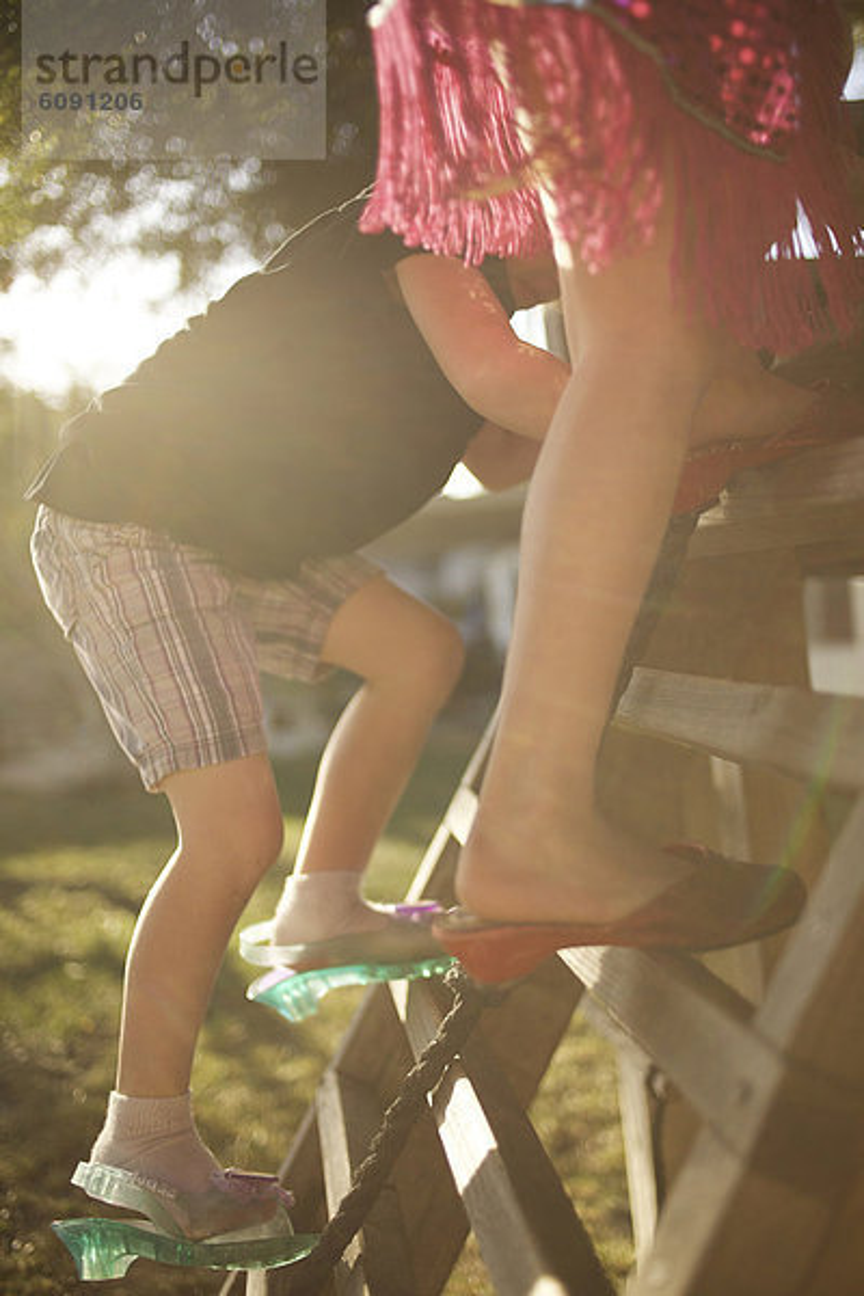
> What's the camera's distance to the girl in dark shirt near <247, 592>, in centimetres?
Approx. 137.3 cm
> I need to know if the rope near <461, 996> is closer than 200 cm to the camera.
Yes
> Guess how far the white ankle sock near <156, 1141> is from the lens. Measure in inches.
Approx. 48.4 in
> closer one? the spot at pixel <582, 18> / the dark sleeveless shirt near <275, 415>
The spot at pixel <582, 18>
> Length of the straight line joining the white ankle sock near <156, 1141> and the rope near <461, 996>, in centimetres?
Approx. 22.0 cm
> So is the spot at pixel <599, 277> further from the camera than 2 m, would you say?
No
